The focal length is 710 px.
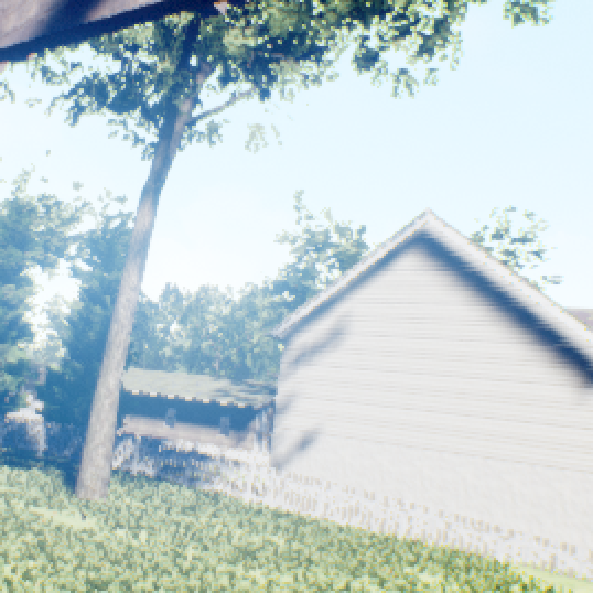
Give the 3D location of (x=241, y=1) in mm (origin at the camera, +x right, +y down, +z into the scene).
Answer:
(-148, -755, 1768)

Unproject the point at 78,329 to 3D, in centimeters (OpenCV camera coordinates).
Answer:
(-1093, 164, 3370)

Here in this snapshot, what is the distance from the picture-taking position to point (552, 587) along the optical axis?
58.0ft

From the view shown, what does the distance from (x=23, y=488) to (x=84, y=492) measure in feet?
5.56

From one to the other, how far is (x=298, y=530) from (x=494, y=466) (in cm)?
728

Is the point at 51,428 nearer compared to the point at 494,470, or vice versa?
the point at 494,470

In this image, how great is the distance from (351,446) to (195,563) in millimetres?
13950

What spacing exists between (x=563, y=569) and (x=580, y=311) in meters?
19.8

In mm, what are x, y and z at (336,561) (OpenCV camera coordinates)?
(613, 5156, 14608)

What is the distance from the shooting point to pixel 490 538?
22.6 m

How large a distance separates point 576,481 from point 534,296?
209 inches

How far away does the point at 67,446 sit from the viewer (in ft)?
96.2

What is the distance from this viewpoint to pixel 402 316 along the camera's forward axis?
990 inches

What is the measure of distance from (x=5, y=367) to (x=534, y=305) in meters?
26.7

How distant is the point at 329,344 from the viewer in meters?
26.0

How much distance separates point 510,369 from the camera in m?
23.4

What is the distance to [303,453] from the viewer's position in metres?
25.5

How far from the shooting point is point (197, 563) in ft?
37.2

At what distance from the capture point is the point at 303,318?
2664 centimetres
